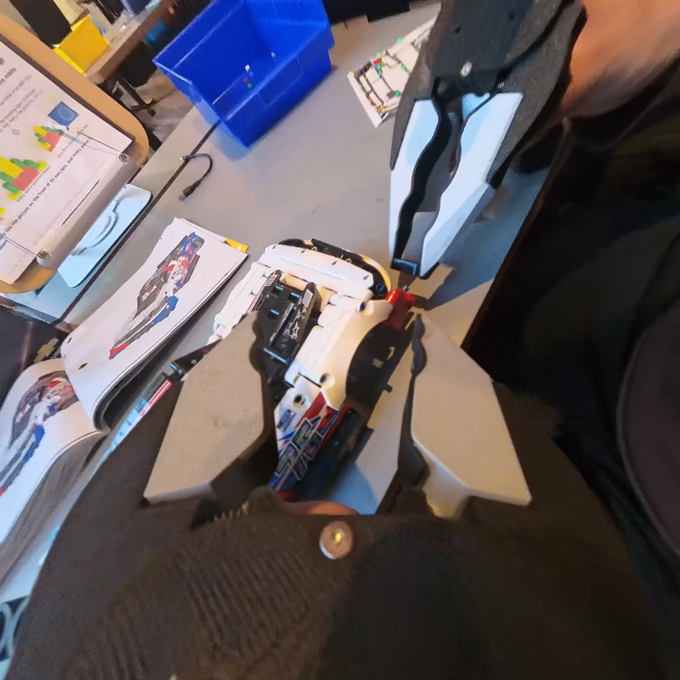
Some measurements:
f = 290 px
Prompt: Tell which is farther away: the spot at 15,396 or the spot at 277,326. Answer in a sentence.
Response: Checking the spot at 15,396 against the spot at 277,326, the farther from the camera turns out to be the spot at 15,396.

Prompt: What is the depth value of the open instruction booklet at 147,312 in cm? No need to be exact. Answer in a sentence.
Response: The depth of the open instruction booklet at 147,312 is 37 cm.

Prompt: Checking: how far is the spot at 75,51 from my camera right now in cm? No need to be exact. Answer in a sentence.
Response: From where the picture was taken, the spot at 75,51 is about 131 cm away.

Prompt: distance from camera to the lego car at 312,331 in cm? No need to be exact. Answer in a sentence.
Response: The camera is separated from the lego car at 312,331 by 18 cm.

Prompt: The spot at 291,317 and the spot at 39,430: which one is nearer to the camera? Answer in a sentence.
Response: Of the spot at 291,317 and the spot at 39,430, the shallower in depth is the spot at 291,317.

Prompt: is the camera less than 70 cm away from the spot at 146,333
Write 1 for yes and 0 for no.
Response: 1

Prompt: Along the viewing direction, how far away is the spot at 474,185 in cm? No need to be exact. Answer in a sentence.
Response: The spot at 474,185 lies at roughly 16 cm from the camera.

